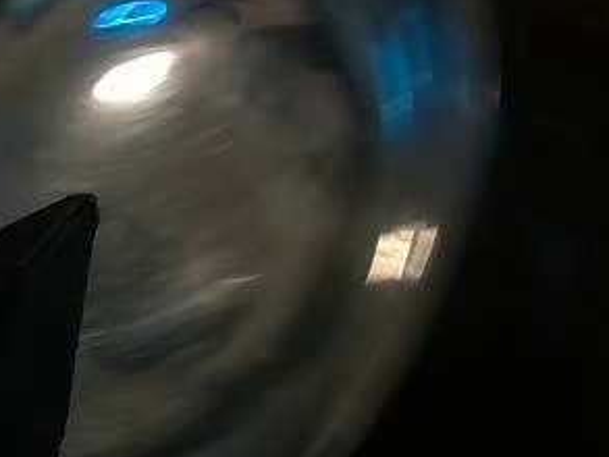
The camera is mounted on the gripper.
the bowl at x=142, y=167 distance from lens	18.1 cm
depth of the spot at x=198, y=285	16.5 cm
depth of the spot at x=71, y=138	18.5 cm
the spot at x=63, y=163 depth value	18.4 cm
the spot at x=40, y=356-the spot at x=308, y=246 closer to camera	The spot at x=40, y=356
viewer distance to the spot at x=28, y=171	18.7 cm
camera range to the spot at x=34, y=152	18.6 cm
